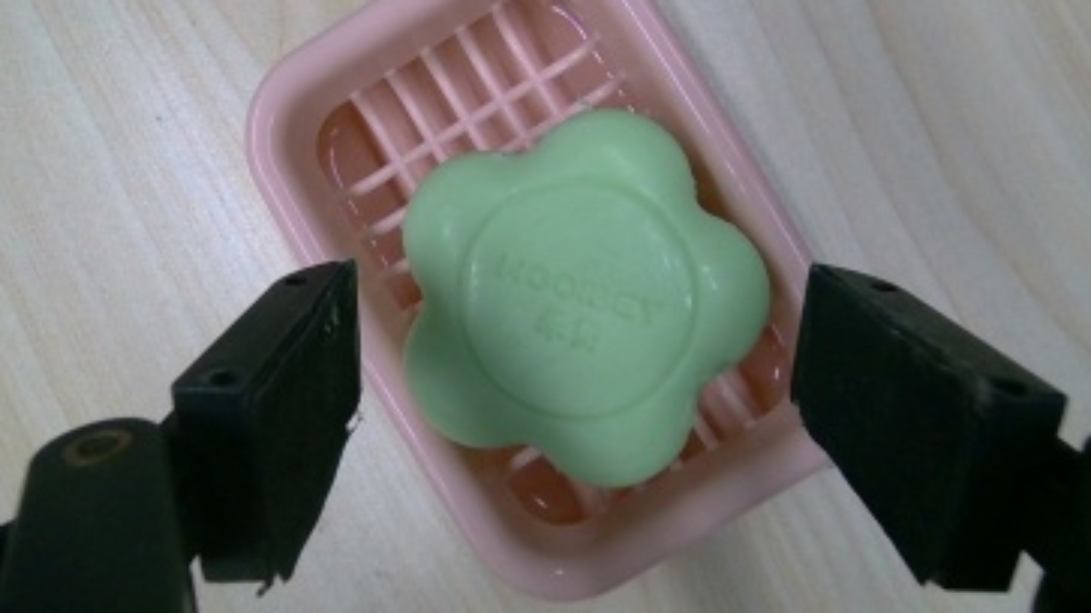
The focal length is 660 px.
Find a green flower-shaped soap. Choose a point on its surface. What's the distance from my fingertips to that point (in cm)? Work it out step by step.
Where the fingertips would meet: pixel (564, 290), depth ≈ 11.2 cm
Green flower-shaped soap: pixel (596, 289), depth ≈ 10.3 cm
Forward = object depth - fingertip depth = 10.3 - 11.2 = -0.9 cm
Right of the fingertips ≈ 0.4 cm
Down from the fingertips ≈ -0.1 cm
Total distance = √(forward² + right² + down²) = √((-0.9)² + 0.4² + (-0.1)²) = 1.0 cm
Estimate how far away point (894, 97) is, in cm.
15.2
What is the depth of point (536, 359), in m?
0.104
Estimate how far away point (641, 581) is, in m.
0.155
